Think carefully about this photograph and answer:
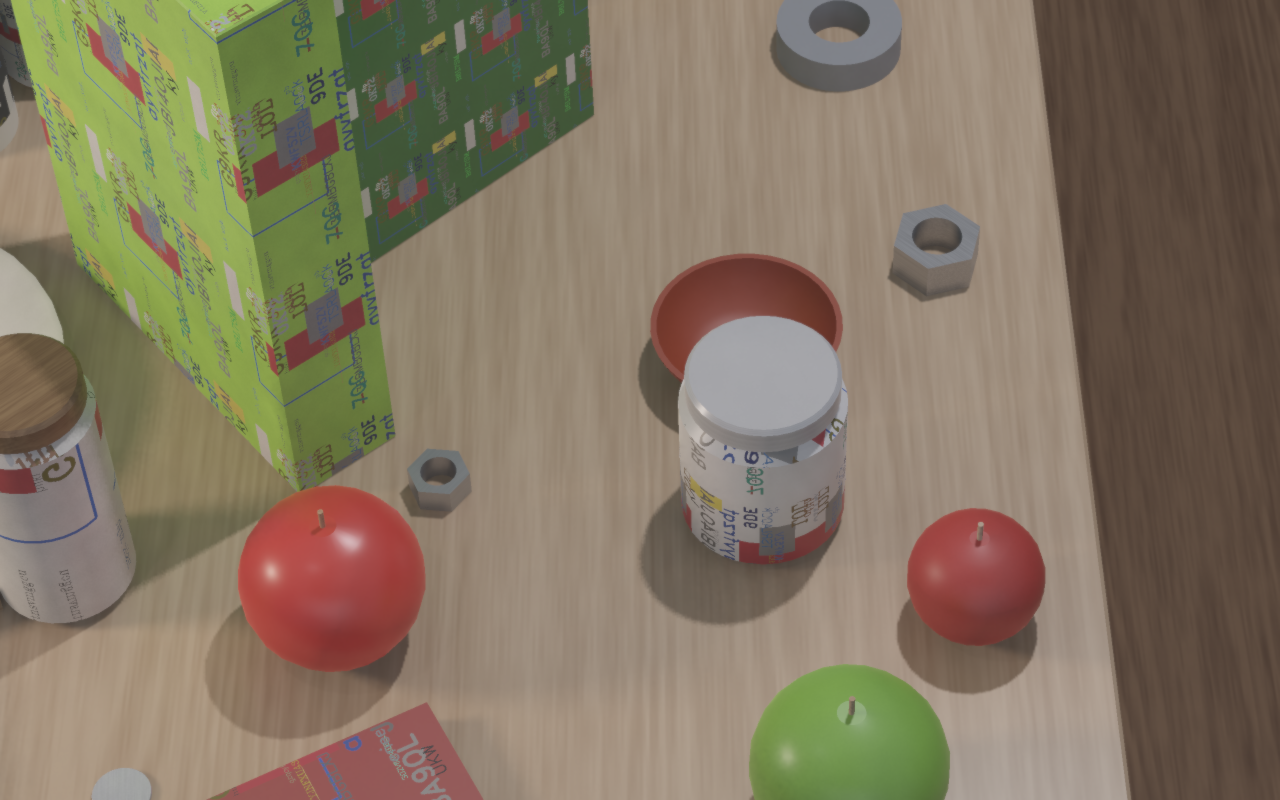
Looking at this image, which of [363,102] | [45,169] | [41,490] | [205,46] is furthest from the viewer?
[45,169]

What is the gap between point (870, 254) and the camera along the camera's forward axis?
151.7 cm

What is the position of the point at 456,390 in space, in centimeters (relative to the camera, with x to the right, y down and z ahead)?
(-8.8, -0.5, 146.9)

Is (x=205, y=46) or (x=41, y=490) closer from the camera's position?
(x=205, y=46)

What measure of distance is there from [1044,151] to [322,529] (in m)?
0.456

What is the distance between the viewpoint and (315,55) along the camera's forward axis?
49.20 inches

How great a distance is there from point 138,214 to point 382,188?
0.454ft

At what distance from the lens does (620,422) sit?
145.3 centimetres

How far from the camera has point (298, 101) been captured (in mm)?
1260

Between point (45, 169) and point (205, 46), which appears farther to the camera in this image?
point (45, 169)

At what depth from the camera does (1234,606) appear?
244.8 centimetres

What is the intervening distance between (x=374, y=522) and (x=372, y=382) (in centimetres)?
10.4

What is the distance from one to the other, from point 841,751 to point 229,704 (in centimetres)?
28.7

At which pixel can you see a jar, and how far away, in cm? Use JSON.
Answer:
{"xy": [762, 440], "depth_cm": 132.6}

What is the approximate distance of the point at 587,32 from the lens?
5.047 feet

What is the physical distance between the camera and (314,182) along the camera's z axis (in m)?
1.298

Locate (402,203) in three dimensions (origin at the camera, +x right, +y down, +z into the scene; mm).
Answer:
(-117, -97, 1512)

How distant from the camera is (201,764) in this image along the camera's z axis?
1336 mm
